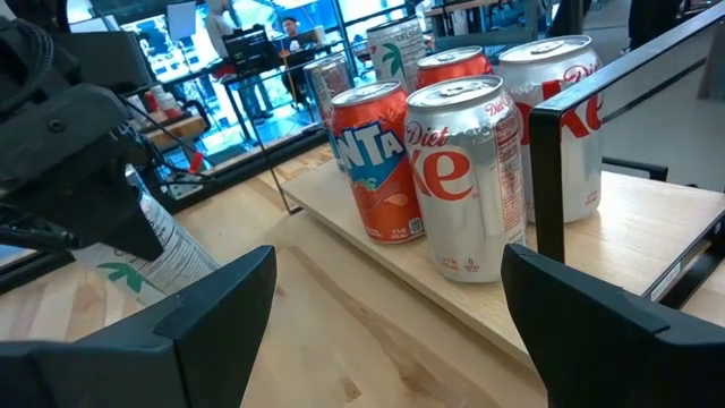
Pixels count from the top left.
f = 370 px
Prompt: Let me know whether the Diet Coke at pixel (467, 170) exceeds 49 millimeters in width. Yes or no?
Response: yes

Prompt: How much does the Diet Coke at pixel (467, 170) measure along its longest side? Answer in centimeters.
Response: 13.2 centimeters.

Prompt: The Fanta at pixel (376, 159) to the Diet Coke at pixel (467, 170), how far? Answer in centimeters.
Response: Estimated: 8.5 centimeters.

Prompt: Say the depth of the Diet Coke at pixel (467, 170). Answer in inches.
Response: 8.0 inches.

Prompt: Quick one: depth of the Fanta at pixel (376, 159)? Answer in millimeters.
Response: I'd estimate 274 millimeters.

